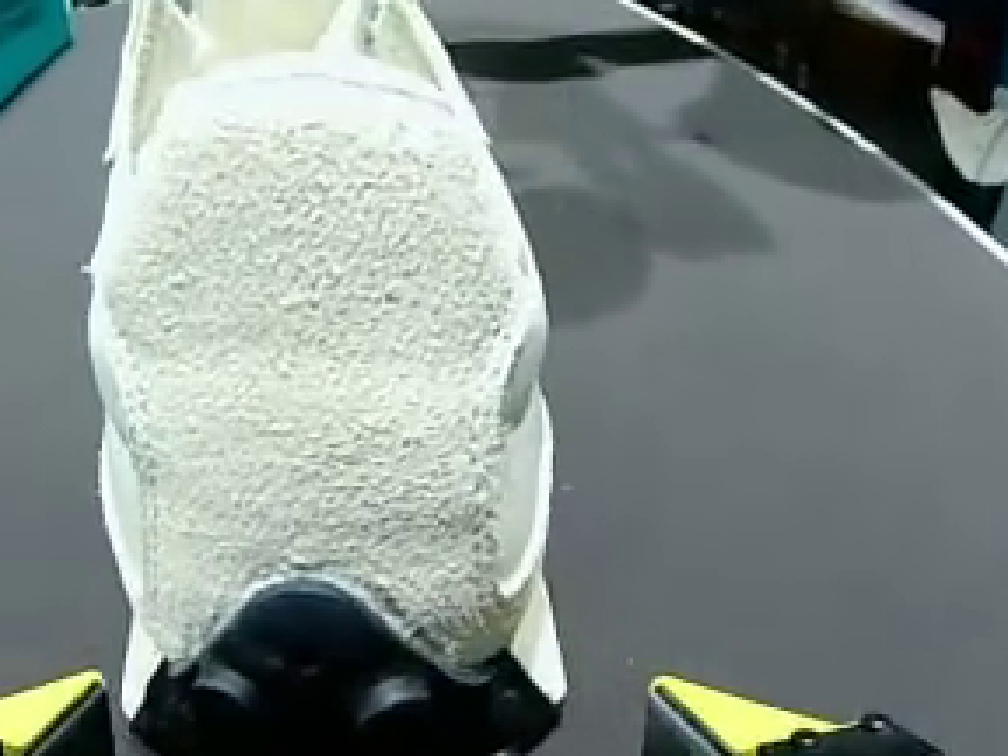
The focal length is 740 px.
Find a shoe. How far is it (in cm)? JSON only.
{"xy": [323, 306], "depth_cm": 10.1}
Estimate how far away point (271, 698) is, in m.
0.101
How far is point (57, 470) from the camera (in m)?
0.200
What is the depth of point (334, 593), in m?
0.100
